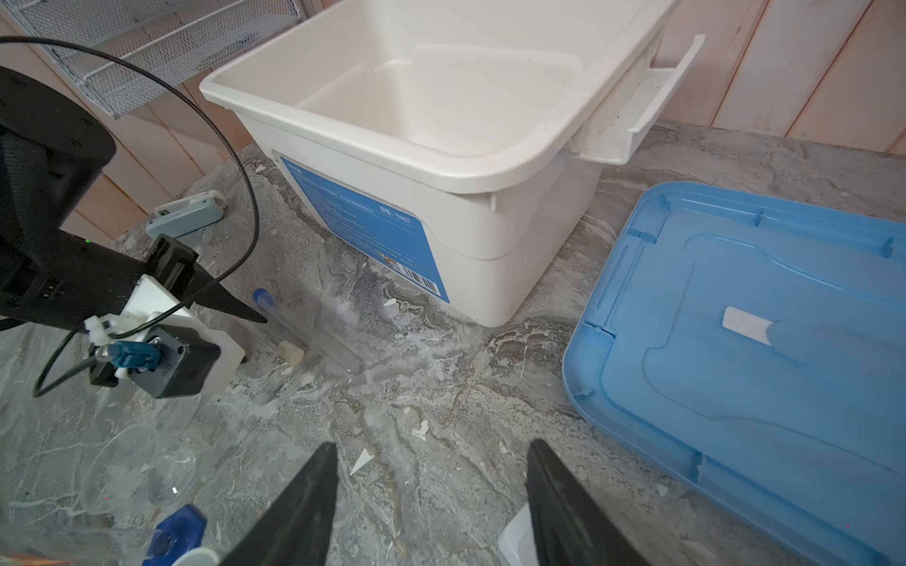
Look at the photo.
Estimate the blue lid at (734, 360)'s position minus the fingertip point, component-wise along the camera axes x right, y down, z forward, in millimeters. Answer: (210, 4, 123)
